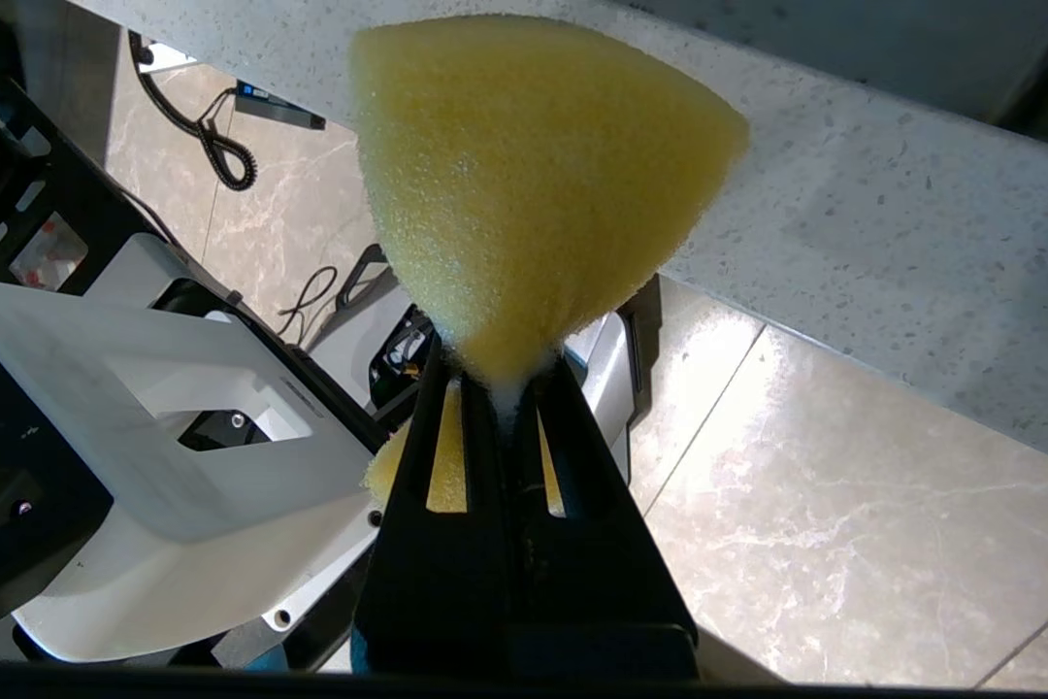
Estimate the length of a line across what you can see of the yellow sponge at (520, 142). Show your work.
Real span ≈ 4.9 cm
Opposite edges: (386, 253), (634, 50)
Span in pixels = sqrt((634 - 386)^2 + (253 - 50)^2) = 320 px
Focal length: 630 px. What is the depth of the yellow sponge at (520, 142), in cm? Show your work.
Distance from the camera = focal length * real span / span in pixels = 630 * 4.9 / 320 = 9.6 cm
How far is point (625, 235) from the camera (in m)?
0.104
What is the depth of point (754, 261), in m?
0.287
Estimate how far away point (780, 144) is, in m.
0.271
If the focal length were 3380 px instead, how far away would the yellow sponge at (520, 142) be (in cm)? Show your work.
Distance from the camera = focal length * real span / span in pixels = 3380 * 4.9 / 320 = 51.8 cm
